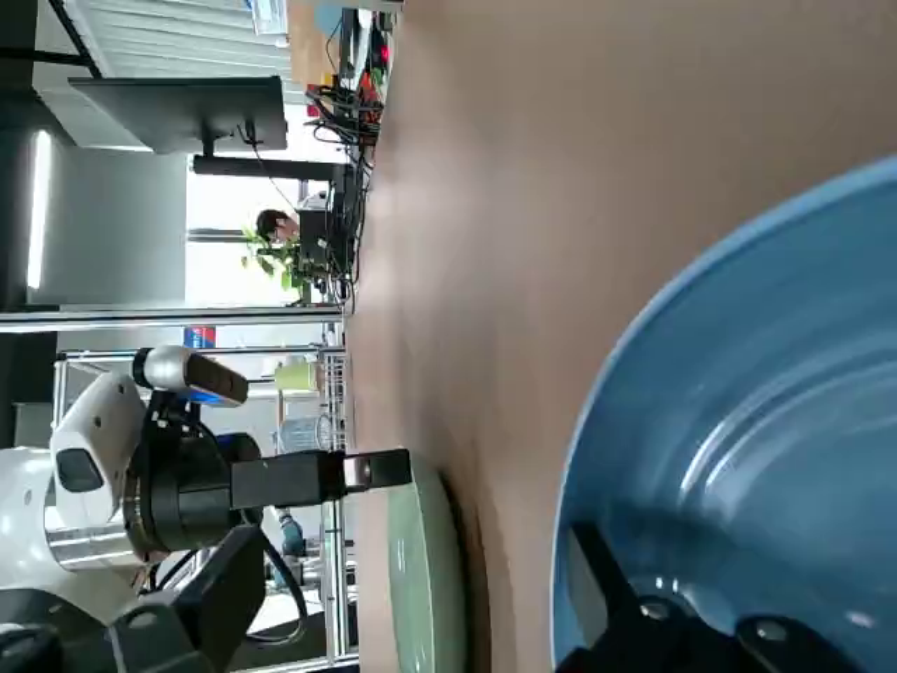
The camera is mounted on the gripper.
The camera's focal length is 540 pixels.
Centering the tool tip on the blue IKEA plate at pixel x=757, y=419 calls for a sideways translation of 2.8 in right.
